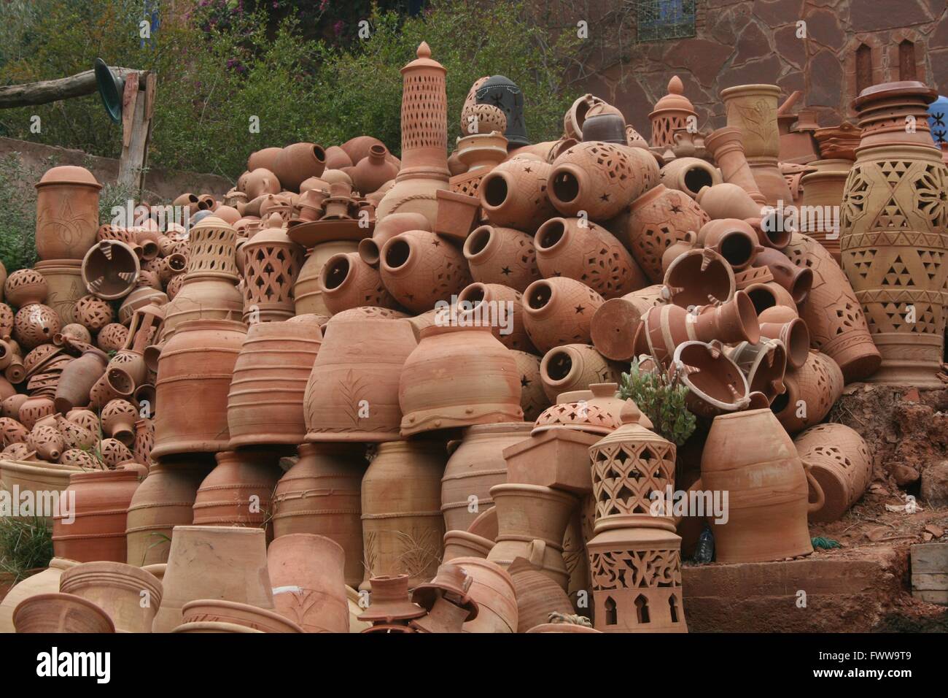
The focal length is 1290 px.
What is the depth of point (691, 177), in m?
7.215
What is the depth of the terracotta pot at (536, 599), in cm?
463.3
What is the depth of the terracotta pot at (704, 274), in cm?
594.5
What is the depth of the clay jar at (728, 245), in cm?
633.6
